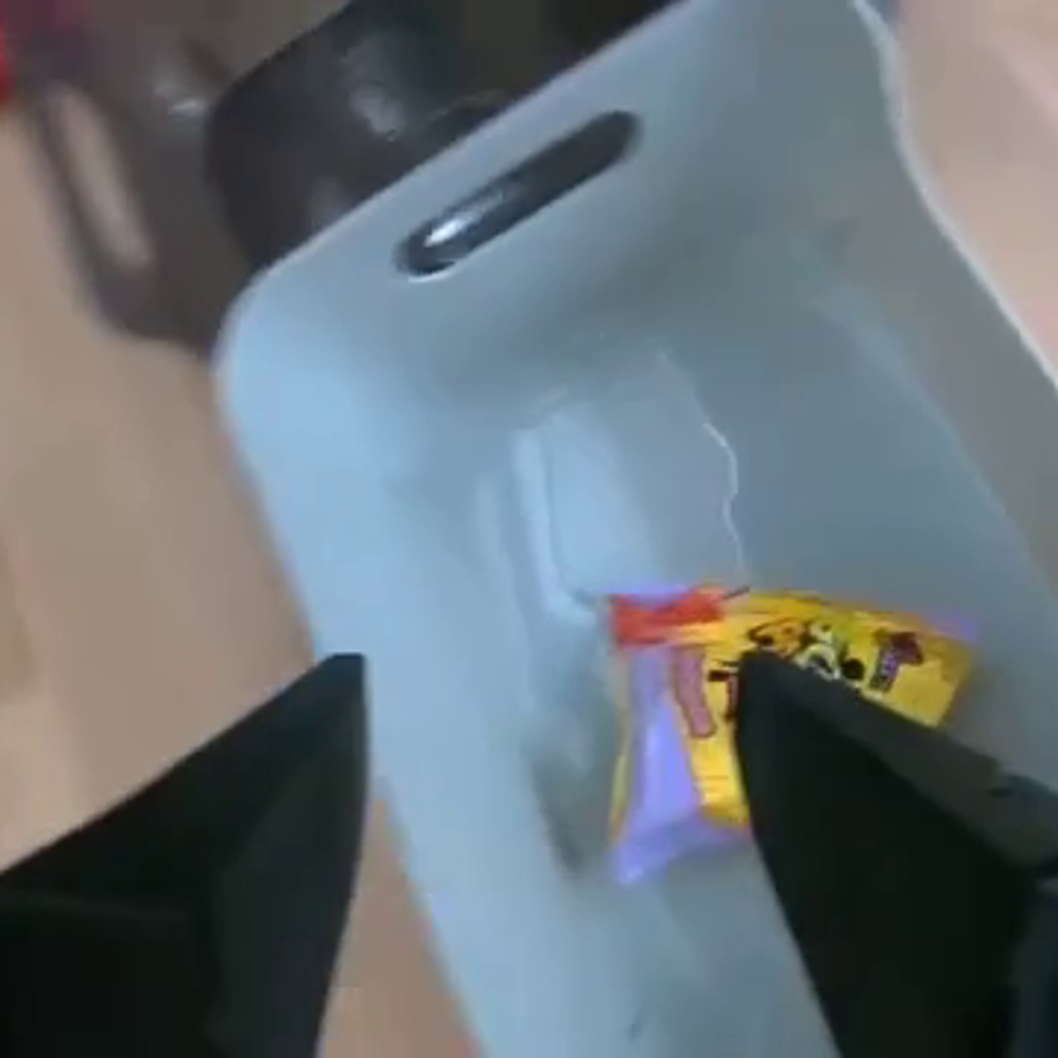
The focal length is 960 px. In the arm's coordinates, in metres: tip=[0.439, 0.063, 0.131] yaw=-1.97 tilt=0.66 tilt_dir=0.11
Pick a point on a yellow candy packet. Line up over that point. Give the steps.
Yellow candy packet: at (686, 633)
Going straight down, the gripper lands at: (696, 709)
Gap right in the image ≈ -0.003 m
Gap up in the image ≈ 0.017 m
Image right, in the arm's axes = (cos(yaw), sin(yaw)) = (cos(-1.97), sin(-1.97)) = (-0.389, -0.921)
Image up, in the arm's axes = (-sin(yaw), cos(yaw)) = (0.921, -0.389)
Move = gap right × image right + gap up × image up = -0.003 × (-0.389, -0.921) + 0.017 × (0.921, -0.389) = (0.017, -0.004) m
New position = tip + move = (0.439, 0.063) + (0.017, -0.004) = (0.456, 0.059) m
Length of the move = √(0.017² + (-0.004)²) = 0.017 m
Already lined up (within 0.02 m)? 0.017 < 0.02, so yes
